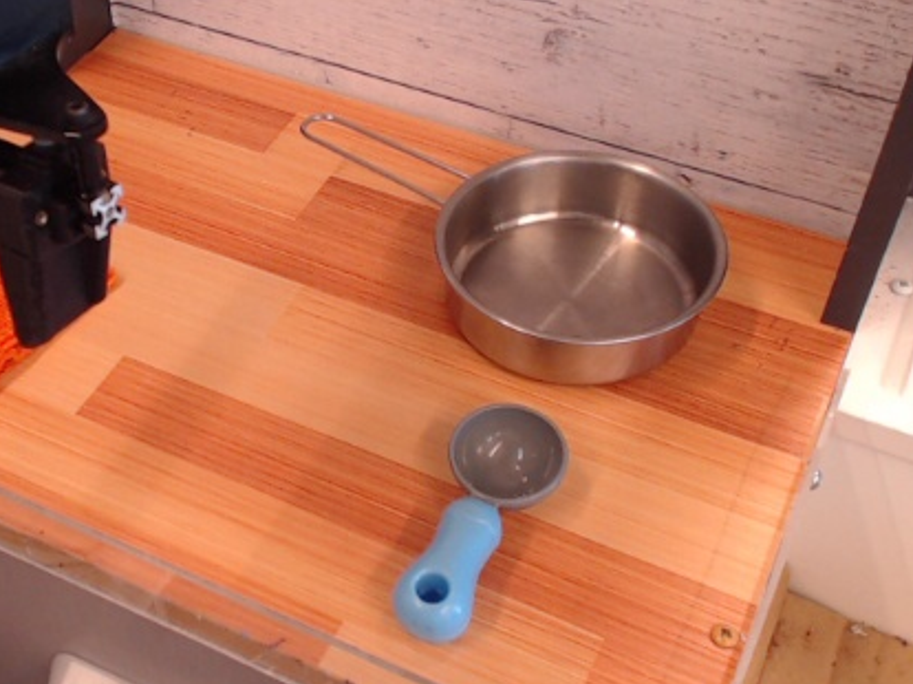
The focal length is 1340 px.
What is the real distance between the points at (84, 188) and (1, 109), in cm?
2.5
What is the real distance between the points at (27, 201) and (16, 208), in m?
0.003
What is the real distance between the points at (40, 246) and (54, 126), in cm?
3.0
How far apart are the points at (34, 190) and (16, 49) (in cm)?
4.0
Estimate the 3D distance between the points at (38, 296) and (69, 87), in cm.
5.0
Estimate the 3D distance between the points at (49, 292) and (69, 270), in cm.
1.6
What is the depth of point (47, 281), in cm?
31.1
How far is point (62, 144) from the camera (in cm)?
30.2
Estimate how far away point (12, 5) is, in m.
0.308
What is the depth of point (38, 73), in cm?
30.6
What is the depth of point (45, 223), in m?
0.303
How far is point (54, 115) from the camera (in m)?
0.290
